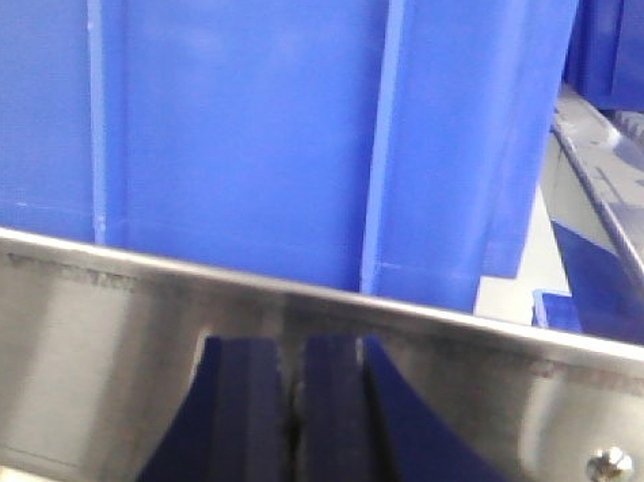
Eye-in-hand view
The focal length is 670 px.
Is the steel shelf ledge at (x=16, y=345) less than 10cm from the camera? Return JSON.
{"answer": false}

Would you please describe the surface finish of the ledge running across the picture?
Shiny, smooth metal

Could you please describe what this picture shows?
A close-up view shows a shiny metal ledge with upright blue panels behind it, and dark gripper fingers at the bottom edge.

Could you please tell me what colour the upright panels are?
The upright panels are blue.

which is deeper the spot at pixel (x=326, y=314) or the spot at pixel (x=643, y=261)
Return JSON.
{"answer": "spot at pixel (x=643, y=261)"}

